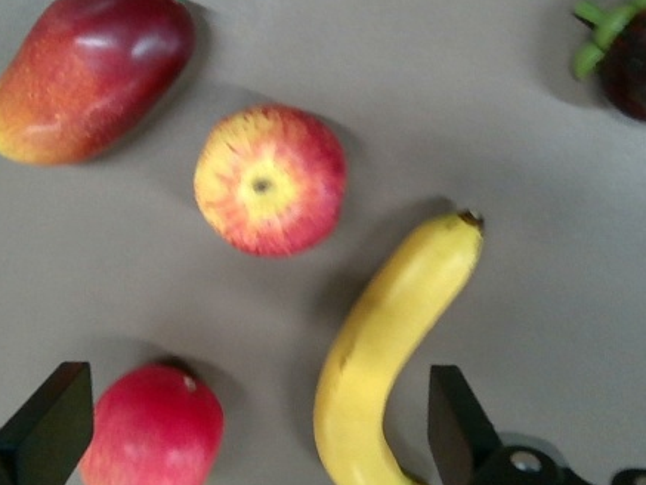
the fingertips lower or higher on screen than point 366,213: Lower.
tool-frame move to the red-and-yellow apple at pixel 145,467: 7 cm to the left; 10 cm down; 12 cm forward.
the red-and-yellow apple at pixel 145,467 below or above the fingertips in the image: Below.
